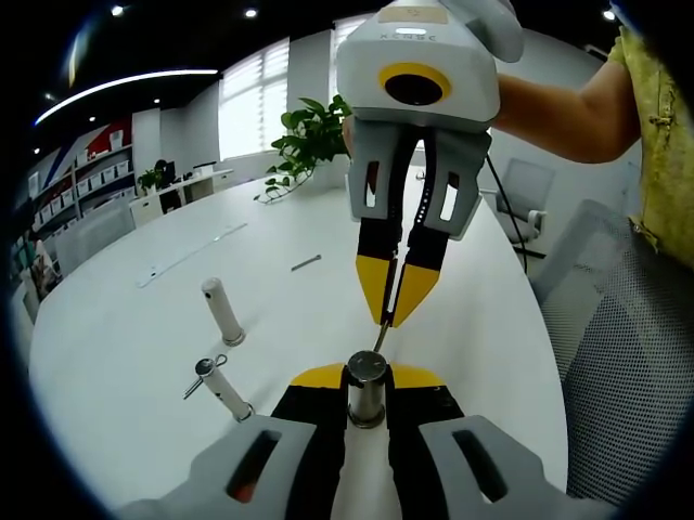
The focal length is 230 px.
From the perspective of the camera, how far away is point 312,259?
328 mm

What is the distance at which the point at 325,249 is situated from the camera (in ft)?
1.171

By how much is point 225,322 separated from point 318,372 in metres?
0.129

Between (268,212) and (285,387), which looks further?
(268,212)

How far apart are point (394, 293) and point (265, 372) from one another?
16.1 centimetres

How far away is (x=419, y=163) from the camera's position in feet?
6.763

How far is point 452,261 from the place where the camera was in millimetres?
324

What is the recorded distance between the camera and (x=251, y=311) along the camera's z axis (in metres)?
0.227

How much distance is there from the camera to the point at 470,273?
29.5 cm

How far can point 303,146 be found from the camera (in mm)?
656

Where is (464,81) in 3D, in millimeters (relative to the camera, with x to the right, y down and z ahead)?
(40, -72, 62)

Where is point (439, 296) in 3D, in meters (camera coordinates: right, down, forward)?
(0.089, 0.037, 0.253)

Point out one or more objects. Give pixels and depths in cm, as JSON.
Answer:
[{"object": "metal pin", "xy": [365, 393], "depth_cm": 10.1}]

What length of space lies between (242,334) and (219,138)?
4.289m

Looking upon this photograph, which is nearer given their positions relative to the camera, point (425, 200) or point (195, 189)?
point (425, 200)

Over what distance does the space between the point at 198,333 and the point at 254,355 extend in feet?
0.260

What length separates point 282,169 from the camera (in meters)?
0.670

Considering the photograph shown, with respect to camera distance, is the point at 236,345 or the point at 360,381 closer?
the point at 360,381
